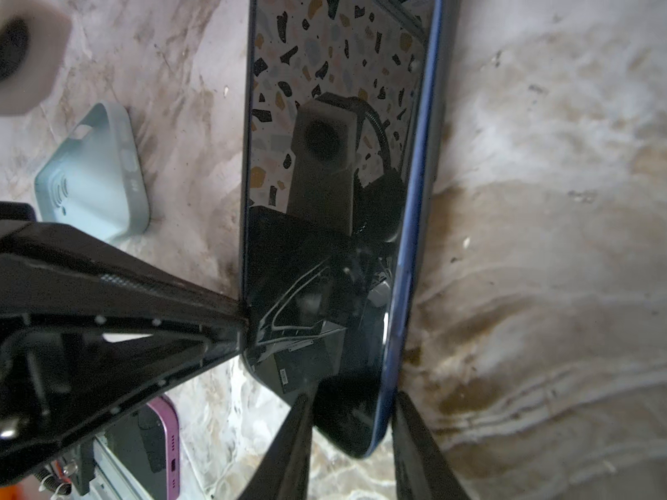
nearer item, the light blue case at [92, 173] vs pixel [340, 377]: pixel [340, 377]
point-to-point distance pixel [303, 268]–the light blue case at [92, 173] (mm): 199
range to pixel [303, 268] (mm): 99
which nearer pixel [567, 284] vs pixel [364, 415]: pixel [567, 284]
